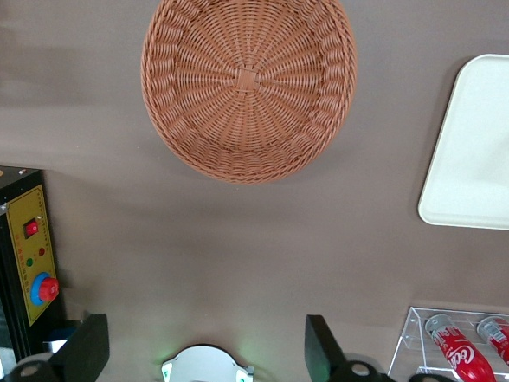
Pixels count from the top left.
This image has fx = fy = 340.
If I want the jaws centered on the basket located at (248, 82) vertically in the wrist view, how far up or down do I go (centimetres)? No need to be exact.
up: 19

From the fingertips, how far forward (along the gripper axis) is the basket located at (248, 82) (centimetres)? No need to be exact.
37

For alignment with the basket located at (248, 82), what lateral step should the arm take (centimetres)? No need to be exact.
right: 4

